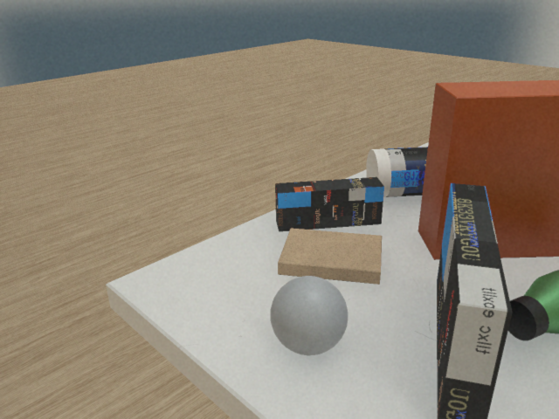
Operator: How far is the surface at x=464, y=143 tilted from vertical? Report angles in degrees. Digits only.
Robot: 0
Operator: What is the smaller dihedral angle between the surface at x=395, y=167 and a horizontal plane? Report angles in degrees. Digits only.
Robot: 55
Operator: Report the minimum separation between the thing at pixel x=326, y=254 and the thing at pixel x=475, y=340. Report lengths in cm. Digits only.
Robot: 4.9
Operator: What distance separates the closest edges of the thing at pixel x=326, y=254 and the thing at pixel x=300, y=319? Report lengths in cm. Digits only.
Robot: 6.2
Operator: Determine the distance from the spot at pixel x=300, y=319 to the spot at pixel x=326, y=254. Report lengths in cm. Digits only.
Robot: 13.7
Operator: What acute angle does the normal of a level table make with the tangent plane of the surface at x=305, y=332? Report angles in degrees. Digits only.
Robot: 14
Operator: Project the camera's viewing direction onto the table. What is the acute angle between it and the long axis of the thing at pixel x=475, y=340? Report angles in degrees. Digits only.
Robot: 16
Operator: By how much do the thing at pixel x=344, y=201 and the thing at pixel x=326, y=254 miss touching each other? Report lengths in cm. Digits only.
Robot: 1.8
